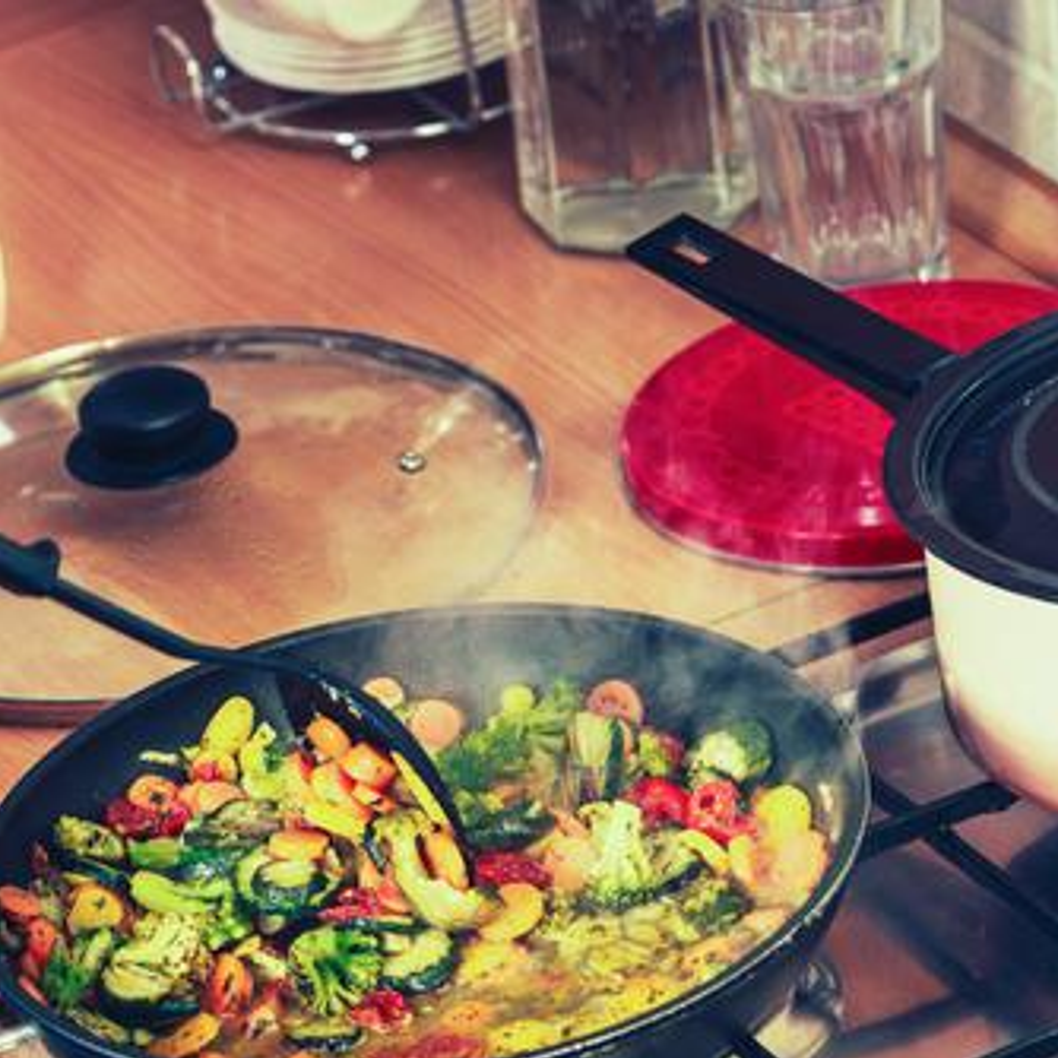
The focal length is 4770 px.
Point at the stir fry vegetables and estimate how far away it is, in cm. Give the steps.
Location: (391, 894)
Edges: (4, 939), (815, 831)
Size in pixels = √((815 − 4)² + (939 − 831)²) = 818 px
Physical size ≈ 25.1 cm
Distance = focal length × physical size / size in pixels = 4770 × 25.1 / 818 = 146.4 cm
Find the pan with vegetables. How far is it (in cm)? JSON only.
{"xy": [353, 898], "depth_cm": 146.6}
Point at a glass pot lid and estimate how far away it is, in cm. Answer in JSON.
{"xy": [210, 498], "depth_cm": 180.6}
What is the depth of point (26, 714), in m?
1.697
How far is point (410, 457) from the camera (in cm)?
180.1
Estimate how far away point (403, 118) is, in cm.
207.6
